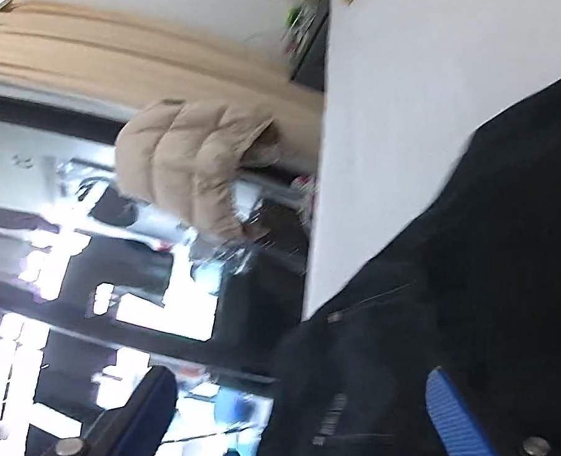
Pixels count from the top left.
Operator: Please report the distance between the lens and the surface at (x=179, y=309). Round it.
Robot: Approx. 9 feet.
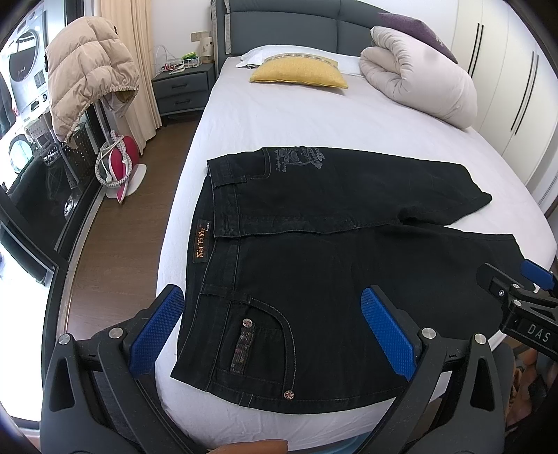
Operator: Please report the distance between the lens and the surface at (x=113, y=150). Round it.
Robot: Approx. 3 feet.
